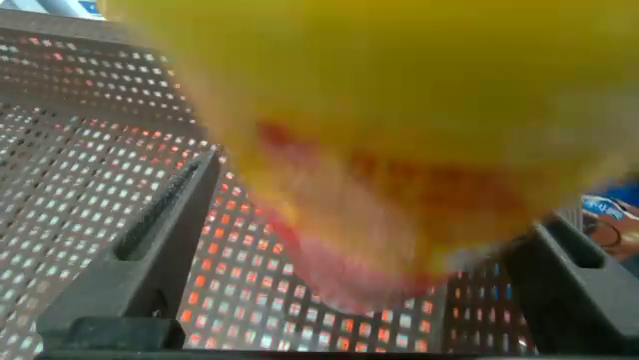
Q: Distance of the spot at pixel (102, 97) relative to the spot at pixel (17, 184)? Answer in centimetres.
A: The distance is about 9.9 centimetres.
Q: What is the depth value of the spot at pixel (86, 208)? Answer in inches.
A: I'd estimate 9.8 inches.
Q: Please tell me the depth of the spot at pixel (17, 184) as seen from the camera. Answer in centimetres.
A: About 26.5 centimetres.
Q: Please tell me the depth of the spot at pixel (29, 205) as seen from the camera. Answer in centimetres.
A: I'd estimate 25.5 centimetres.
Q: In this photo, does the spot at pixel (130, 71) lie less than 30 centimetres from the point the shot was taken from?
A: yes
